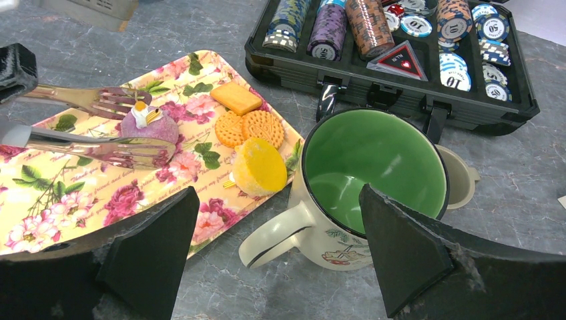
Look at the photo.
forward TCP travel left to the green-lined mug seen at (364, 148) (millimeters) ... 85
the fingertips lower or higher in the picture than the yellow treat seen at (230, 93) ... lower
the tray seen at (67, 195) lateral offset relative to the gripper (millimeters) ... left: 203
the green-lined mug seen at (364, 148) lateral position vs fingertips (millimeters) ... right: 74
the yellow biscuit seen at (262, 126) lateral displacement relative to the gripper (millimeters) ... left: 18
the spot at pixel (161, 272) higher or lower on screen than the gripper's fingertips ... lower
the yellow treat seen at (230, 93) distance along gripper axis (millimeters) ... 187
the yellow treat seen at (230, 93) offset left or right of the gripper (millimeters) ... left: 57
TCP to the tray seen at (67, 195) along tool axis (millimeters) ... 66
